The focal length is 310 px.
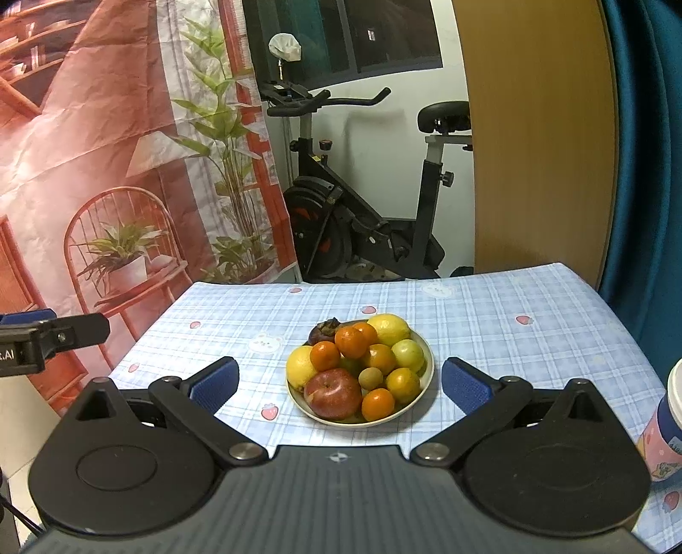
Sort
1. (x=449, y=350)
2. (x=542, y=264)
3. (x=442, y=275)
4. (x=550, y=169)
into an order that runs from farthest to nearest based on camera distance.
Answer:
(x=442, y=275) > (x=542, y=264) > (x=550, y=169) > (x=449, y=350)

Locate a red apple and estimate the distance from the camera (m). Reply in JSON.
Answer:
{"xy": [333, 393], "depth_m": 0.328}

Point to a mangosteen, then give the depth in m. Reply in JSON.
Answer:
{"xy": [324, 332], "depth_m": 0.426}

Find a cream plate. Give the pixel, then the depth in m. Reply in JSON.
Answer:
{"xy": [429, 362], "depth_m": 0.389}

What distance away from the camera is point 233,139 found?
108.7cm

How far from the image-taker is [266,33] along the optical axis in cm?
142.3

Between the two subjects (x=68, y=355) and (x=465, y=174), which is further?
(x=465, y=174)

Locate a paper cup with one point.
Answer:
(669, 419)

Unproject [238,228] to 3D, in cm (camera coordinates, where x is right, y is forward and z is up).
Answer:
(-38.7, 119.7, 20.3)

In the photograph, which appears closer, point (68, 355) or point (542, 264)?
point (542, 264)

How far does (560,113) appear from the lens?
0.418 metres

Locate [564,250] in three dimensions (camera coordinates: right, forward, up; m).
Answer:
(0.477, 0.543, 0.063)

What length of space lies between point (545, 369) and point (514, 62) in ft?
1.763

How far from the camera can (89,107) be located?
63.6 cm

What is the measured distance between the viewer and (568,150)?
0.444 metres

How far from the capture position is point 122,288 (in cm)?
87.4

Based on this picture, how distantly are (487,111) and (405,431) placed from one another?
580 millimetres

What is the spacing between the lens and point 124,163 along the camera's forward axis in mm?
792

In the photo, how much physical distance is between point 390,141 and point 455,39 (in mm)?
560

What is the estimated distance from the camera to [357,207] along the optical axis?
49.13 inches

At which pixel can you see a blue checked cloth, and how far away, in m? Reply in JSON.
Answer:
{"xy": [490, 314], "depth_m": 0.475}

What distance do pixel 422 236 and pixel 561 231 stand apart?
0.626 metres
